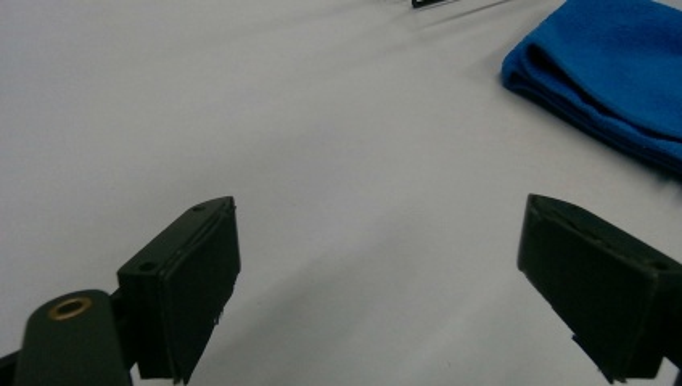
Please verify whether the lens is less than 20 inches from the point at column 410, row 60.
a. No b. Yes

b

farther from camera: the point at column 182, row 246 or the point at column 34, row 143?
a. the point at column 182, row 246 b. the point at column 34, row 143

b

In this picture, how far from the camera is the point at column 0, row 103?
a. 14 inches b. 52 inches c. 26 inches d. 7 inches

d

